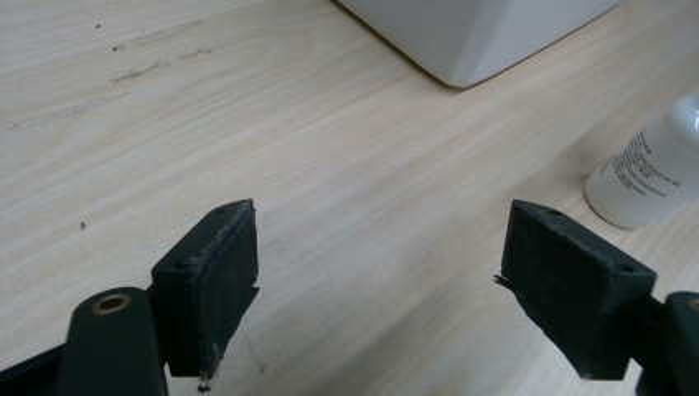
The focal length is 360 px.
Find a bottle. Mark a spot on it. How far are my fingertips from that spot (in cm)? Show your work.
Where the fingertips would meet: at (380, 221), depth ≈ 11.4 cm
Bottle: at (643, 183), depth ≈ 13.8 cm
Forward = object depth - fingertip depth = 13.8 - 11.4 = 2.4 cm
Right of the fingertips ≈ 10.5 cm
Down from the fingertips ≈ -1.3 cm
Total distance = sqrt(forward^2 + right^2 + down^2) = sqrt(2.4^2 + 10.5^2 + (-1.3)^2) = 10.8 cm
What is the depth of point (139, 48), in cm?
18.9
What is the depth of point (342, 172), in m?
0.160
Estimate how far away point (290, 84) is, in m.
0.186
